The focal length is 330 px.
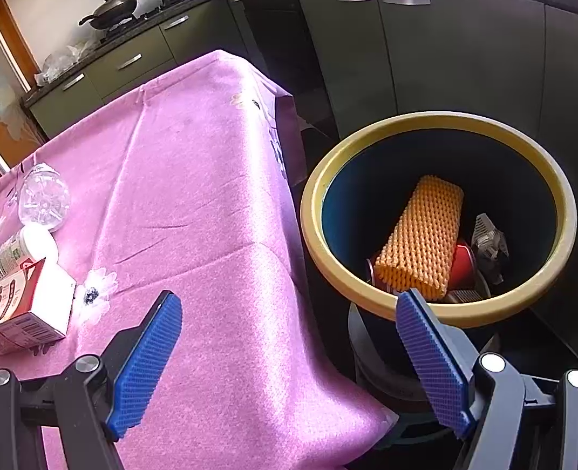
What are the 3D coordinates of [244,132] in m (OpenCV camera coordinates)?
(-0.041, -0.094, 0.296)

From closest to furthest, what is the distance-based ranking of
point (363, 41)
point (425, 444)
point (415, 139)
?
point (415, 139)
point (425, 444)
point (363, 41)

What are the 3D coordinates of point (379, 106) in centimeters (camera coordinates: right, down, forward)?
(25.4, -35.6, 86.0)

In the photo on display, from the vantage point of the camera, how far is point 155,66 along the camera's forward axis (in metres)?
1.53

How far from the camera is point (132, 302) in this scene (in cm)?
19.9

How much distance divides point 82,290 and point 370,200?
285 millimetres

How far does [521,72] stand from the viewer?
380mm

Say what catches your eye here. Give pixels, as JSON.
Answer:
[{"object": "yellow-rimmed trash bin", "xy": [444, 314]}, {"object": "orange foam net", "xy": [423, 236]}]

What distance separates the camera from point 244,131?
11.73 inches

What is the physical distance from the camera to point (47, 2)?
4.314ft

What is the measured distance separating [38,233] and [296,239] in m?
0.23

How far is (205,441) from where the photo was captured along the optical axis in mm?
129

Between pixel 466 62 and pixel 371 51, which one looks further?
pixel 371 51

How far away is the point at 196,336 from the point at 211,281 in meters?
0.04

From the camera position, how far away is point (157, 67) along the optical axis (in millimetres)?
1545

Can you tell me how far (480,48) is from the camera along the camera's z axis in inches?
16.84

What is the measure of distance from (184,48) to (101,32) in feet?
2.28

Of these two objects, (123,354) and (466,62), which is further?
(466,62)
